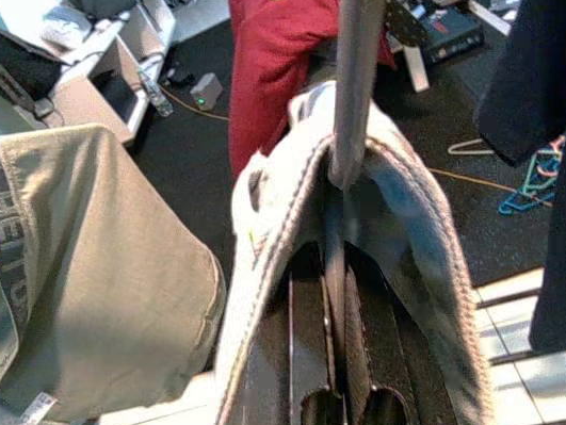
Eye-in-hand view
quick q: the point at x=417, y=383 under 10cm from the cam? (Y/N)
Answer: Y
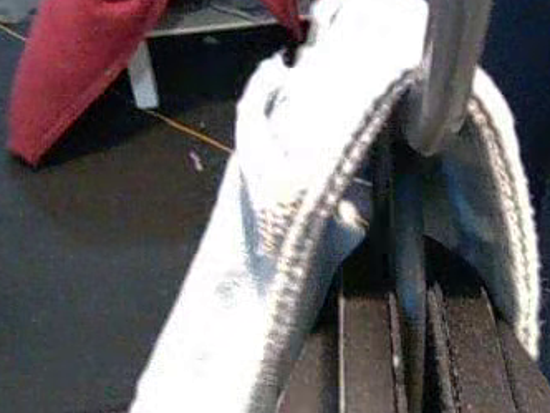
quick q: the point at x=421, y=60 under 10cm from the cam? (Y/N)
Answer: Y
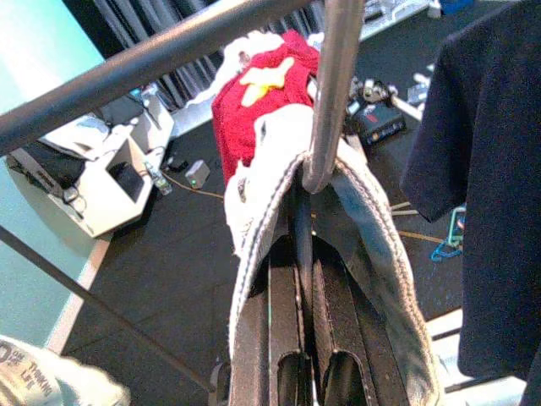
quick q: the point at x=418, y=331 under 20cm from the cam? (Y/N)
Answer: Y
